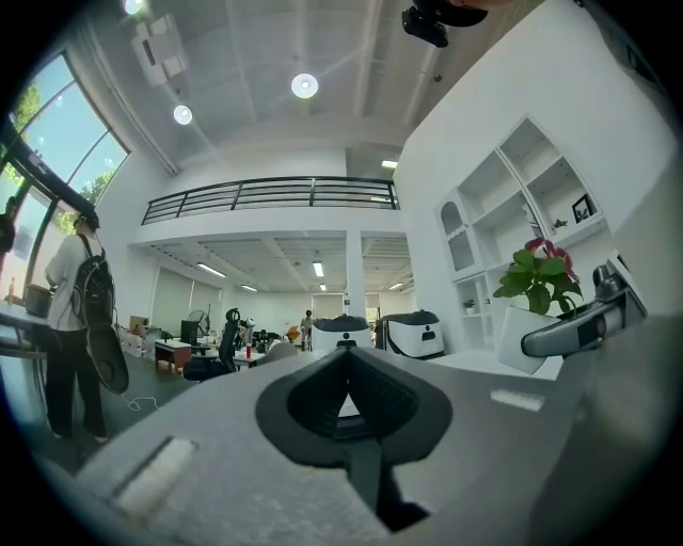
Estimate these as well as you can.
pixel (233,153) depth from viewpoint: 297.7 centimetres
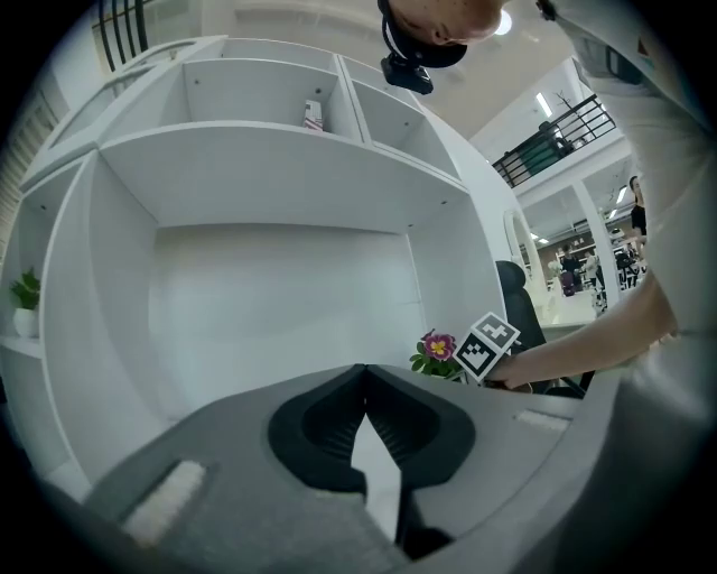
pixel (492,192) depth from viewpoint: 109.3 centimetres
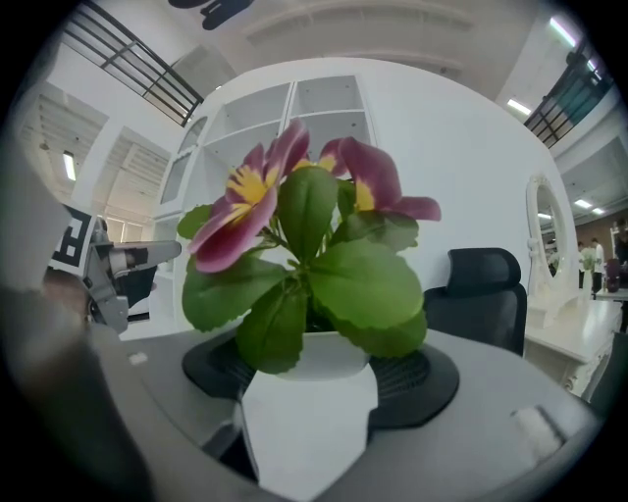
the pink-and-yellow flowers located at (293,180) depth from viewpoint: 6.4 centimetres
